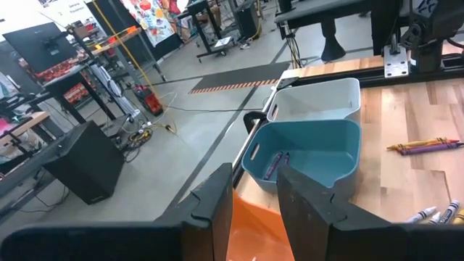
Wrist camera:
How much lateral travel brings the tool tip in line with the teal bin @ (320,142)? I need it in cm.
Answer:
right: 16.7 centimeters
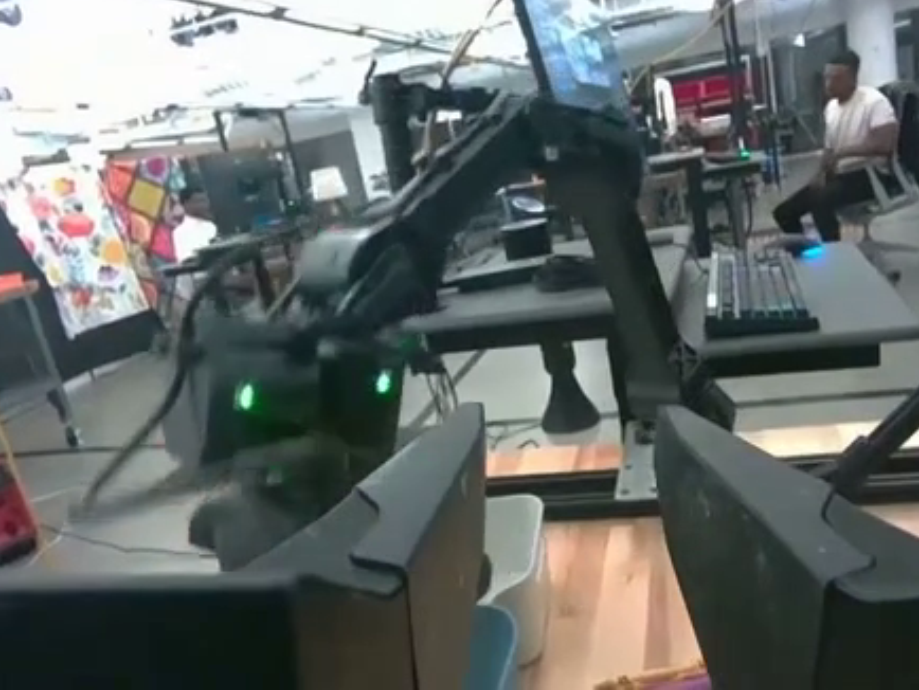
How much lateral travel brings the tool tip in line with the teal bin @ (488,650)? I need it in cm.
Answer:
left: 2.7 centimeters
